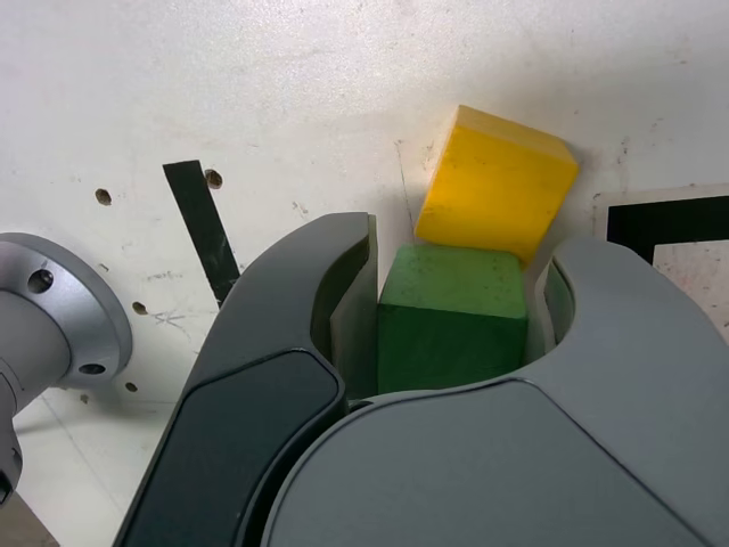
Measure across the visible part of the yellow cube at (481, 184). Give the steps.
Physical span ≈ 4.0 cm
Opposite edges: (437, 169), (557, 211)
Span in pixels = √((557 - 437)² + (211 - 169)²) = 127 px
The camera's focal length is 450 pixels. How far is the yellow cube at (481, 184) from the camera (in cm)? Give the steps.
Distance from the camera = focal length × physical span / span in pixels = 450 × 4.0 / 127 = 14.2 cm
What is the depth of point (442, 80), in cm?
16.2
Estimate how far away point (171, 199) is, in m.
0.213
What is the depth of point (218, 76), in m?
0.180
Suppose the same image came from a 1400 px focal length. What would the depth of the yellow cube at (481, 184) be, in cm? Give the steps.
Distance from the camera = focal length × physical span / span in pixels = 1400 × 4.0 / 127 = 44.1 cm
